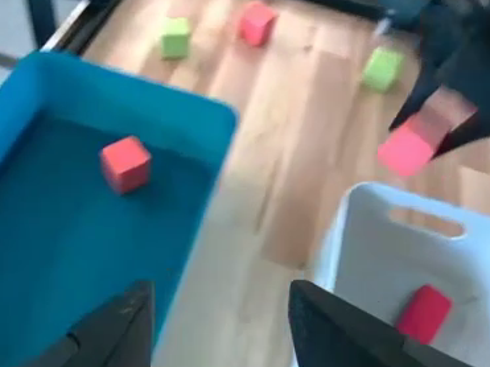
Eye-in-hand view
If I tell someone standing where the camera is to look left of the red block @ (124, 156) to find the yellow-green block @ (382, 69), is that correct advice? Format: JSON -> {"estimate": "no"}
A person facing toward the camera: which side of the red block @ (124, 156) is the yellow-green block @ (382, 69) on for them, left or right? Format: JSON -> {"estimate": "left"}
